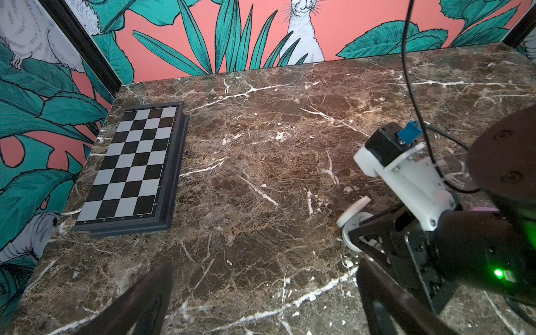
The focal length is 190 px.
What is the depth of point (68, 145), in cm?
40.0
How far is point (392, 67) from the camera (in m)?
0.51
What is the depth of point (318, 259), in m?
0.27
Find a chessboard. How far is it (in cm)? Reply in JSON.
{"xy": [129, 204], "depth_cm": 28.7}
